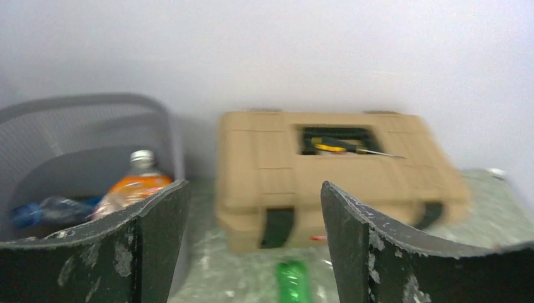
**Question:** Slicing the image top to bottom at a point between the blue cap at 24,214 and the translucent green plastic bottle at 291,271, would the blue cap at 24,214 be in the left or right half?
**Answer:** Left

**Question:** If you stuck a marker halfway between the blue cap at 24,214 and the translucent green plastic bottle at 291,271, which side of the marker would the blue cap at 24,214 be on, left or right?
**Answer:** Left

